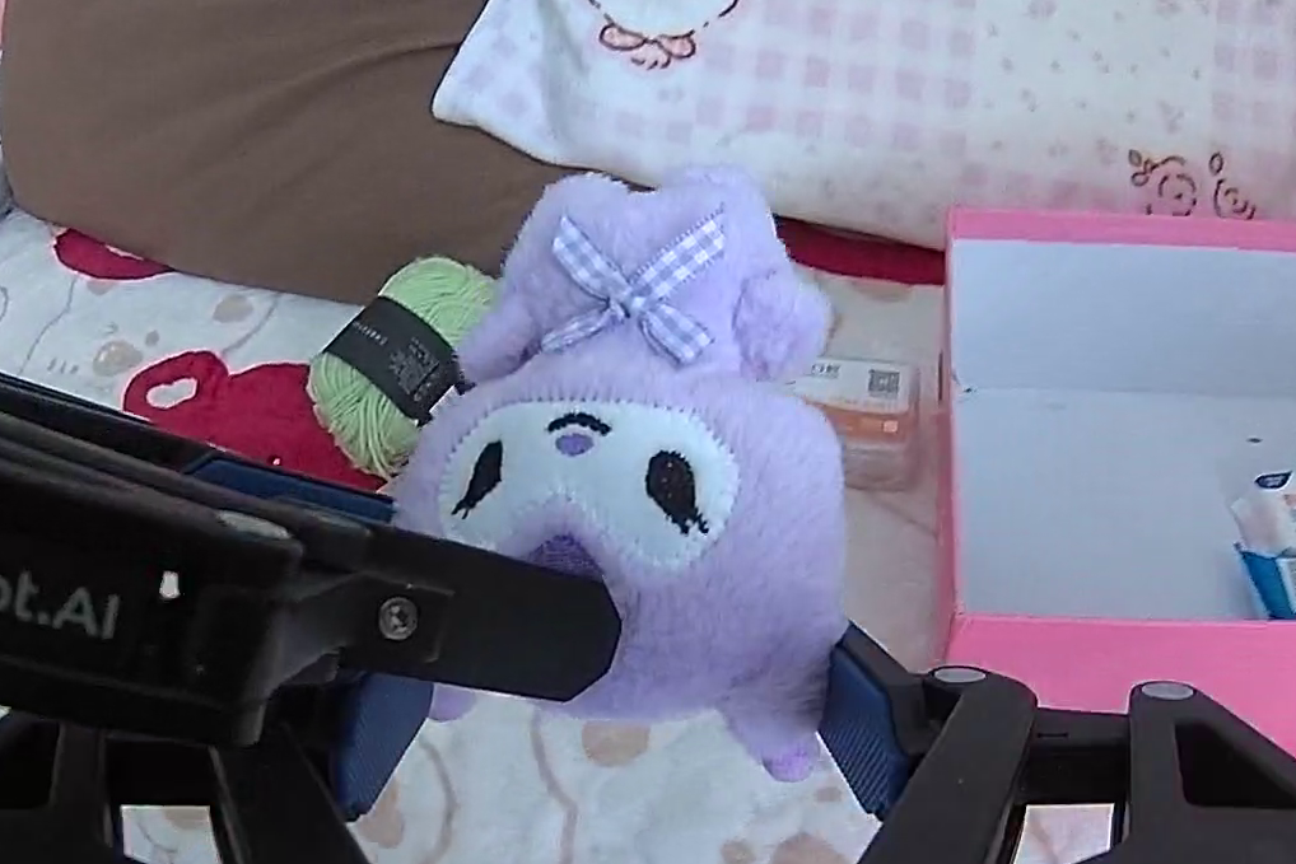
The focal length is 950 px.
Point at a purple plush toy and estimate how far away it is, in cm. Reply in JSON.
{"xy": [633, 461], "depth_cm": 12.9}
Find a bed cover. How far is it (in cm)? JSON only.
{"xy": [512, 799], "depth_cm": 35.4}
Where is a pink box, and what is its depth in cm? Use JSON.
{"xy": [1128, 369], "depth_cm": 41.9}
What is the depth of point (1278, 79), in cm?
40.4
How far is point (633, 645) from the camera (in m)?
0.122
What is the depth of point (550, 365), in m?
0.140
